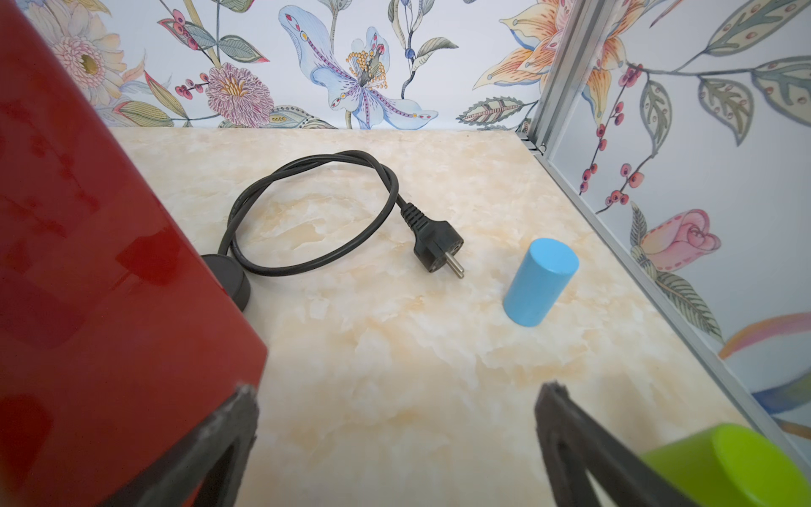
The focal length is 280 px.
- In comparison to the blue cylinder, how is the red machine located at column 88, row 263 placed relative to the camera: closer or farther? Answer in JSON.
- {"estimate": "closer"}
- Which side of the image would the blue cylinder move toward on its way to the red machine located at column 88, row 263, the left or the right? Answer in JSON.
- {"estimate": "left"}
